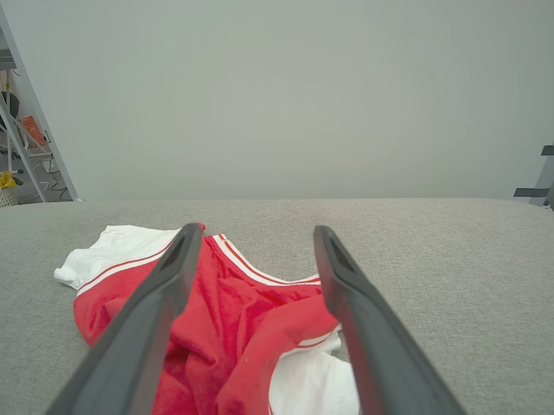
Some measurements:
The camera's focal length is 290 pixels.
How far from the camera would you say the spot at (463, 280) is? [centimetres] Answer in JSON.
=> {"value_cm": 29.7}
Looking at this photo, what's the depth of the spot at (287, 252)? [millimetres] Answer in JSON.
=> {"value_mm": 341}
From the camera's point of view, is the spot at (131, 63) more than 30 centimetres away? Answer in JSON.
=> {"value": true}
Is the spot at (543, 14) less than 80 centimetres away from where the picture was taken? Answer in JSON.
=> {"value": true}
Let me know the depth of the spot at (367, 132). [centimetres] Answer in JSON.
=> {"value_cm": 61.5}
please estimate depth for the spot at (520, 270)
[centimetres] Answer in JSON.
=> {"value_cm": 31.2}
